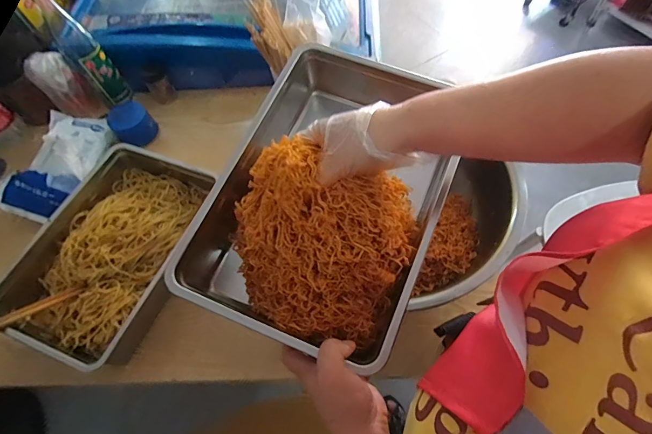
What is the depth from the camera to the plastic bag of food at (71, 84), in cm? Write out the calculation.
Edge pixels: (33, 53), (97, 118)
True size parallel to the image plane ≈ 18.2 cm
Size in the image = √((97 − 33)² + (118 − 53)²) = 91 px
Focal length ≈ 370 px
Depth = focal length × true size ÷ size in the image = 370 × 18.2 ÷ 91 = 74.0 cm
